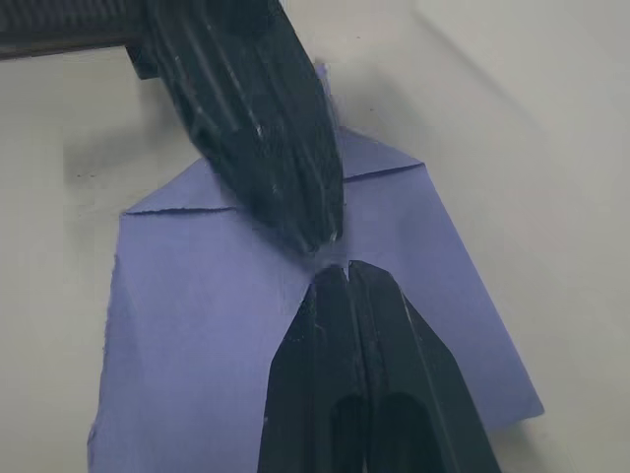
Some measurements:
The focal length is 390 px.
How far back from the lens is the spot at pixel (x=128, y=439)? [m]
Relative to the camera, the spot at pixel (x=128, y=439) sits at a depth of 0.084 metres.
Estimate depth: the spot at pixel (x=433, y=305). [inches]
The spot at pixel (x=433, y=305) has a depth from the camera of 3.9 inches.
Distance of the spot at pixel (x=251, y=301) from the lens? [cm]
From where the picture was taken, the spot at pixel (x=251, y=301) is about 10.0 centimetres away.
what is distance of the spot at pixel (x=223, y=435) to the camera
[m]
Seen from the camera, the spot at pixel (x=223, y=435) lies at a depth of 0.081 metres.
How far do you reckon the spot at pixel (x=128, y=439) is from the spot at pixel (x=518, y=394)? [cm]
The distance of the spot at pixel (x=128, y=439) from the spot at pixel (x=518, y=394) is about 9.0 centimetres.
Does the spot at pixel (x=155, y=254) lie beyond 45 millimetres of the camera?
Yes.
